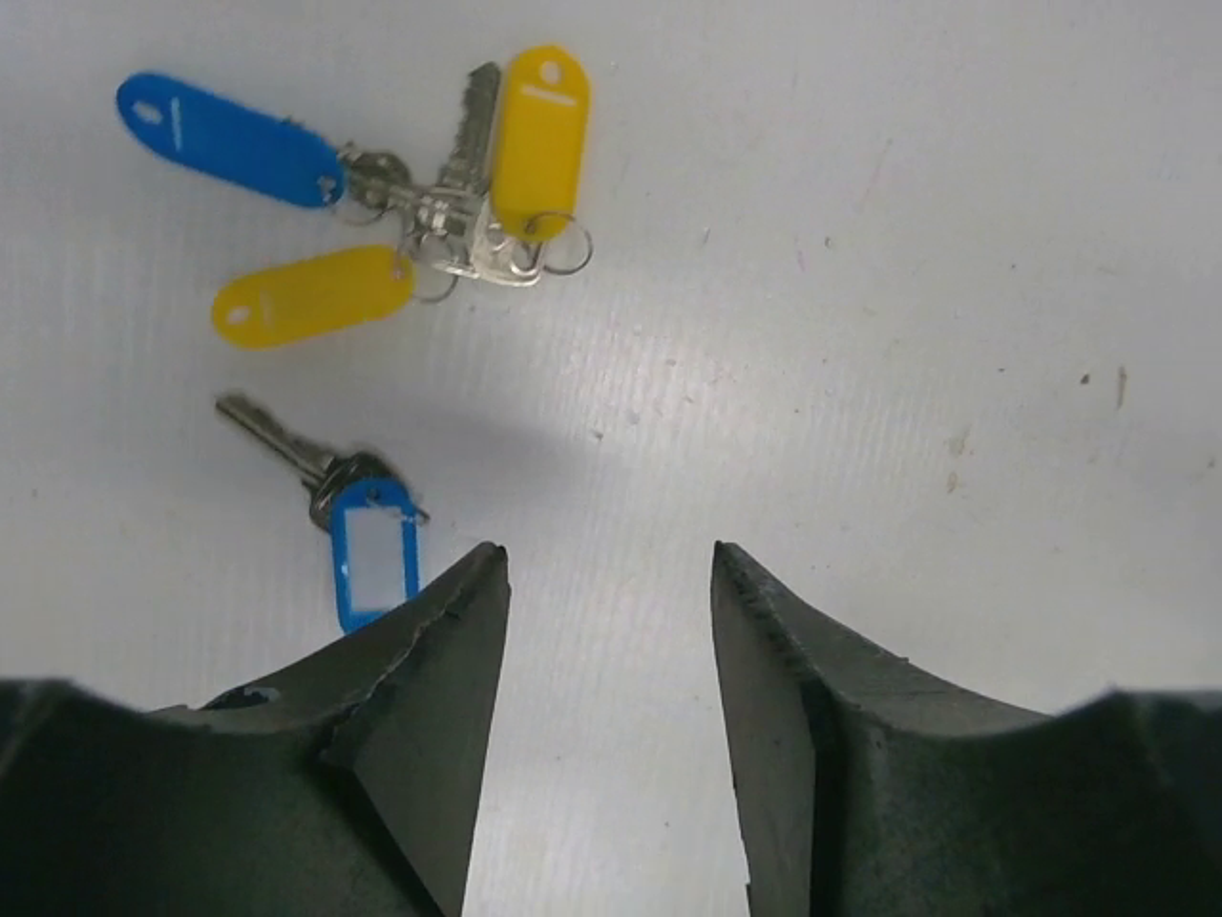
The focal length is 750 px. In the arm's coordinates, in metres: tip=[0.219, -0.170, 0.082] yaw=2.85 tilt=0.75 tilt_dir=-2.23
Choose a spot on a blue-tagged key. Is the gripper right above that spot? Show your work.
Blue-tagged key: at (363, 507)
Going straight down, the gripper lands at: (539, 486)
Gap right in the picture: about -0.048 m
Gap up in the picture: about -0.002 m
Picture right, in the arm's axes = (cos(yaw), sin(yaw)) = (cos(2.85), sin(2.85)) = (-0.958, 0.287)
Picture up, in the arm's axes = (-sin(yaw), cos(yaw)) = (-0.287, -0.958)
Move = gap right * picture right + gap up * picture up = -0.048 * (-0.958, 0.287) + (-0.002) * (-0.287, -0.958) = (0.047, -0.012) m
New position = tip + move = (0.219, -0.170) + (0.047, -0.012) = (0.266, -0.182) m
Length of the move = sqrt(0.047^2 + (-0.012)^2) = 0.049 m
Lined up (within 0.02 m)? 0.049 >= 0.02, so no
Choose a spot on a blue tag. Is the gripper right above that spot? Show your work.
Blue tag: at (249, 148)
Going straight down, the gripper lands at: (539, 486)
Gap right in the picture: about -0.068 m
Gap up in the picture: about 0.085 m
Picture right, in the arm's axes = (cos(yaw), sin(yaw)) = (cos(2.85), sin(2.85)) = (-0.958, 0.287)
Picture up, in the arm's axes = (-sin(yaw), cos(yaw)) = (-0.287, -0.958)
Move = gap right * picture right + gap up * picture up = -0.068 * (-0.958, 0.287) + 0.085 * (-0.287, -0.958) = (0.041, -0.101) m
New position = tip + move = (0.219, -0.170) + (0.041, -0.101) = (0.260, -0.271) m
Length of the move = sqrt(0.041^2 + (-0.101)^2) = 0.109 m
Lined up (within 0.02 m)? 0.109 >= 0.02, so no
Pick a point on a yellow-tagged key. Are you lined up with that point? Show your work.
Yellow-tagged key: at (287, 304)
Going straight down, the gripper lands at: (539, 486)
Gap right in the picture: about -0.063 m
Gap up in the picture: about 0.050 m
Picture right, in the arm's axes = (cos(yaw), sin(yaw)) = (cos(2.85), sin(2.85)) = (-0.958, 0.287)
Picture up, in the arm's axes = (-sin(yaw), cos(yaw)) = (-0.287, -0.958)
Move = gap right * picture right + gap up * picture up = -0.063 * (-0.958, 0.287) + 0.050 * (-0.287, -0.958) = (0.046, -0.066) m
New position = tip + move = (0.219, -0.170) + (0.046, -0.066) = (0.265, -0.236) m
Length of the move = sqrt(0.046^2 + (-0.066)^2) = 0.080 m
Lined up (within 0.02 m)? 0.080 >= 0.02, so no
